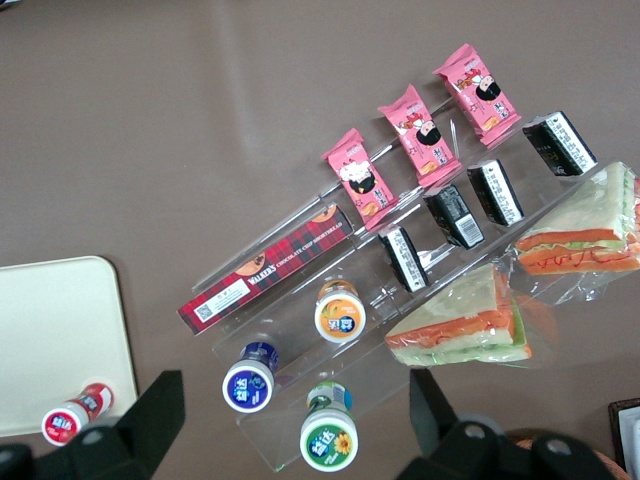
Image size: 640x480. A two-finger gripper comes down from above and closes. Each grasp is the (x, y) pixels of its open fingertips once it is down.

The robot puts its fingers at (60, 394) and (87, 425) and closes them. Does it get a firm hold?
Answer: Yes

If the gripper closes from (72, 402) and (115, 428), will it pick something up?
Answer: No

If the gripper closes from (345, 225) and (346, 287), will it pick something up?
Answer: No

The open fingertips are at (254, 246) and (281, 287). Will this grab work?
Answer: Yes

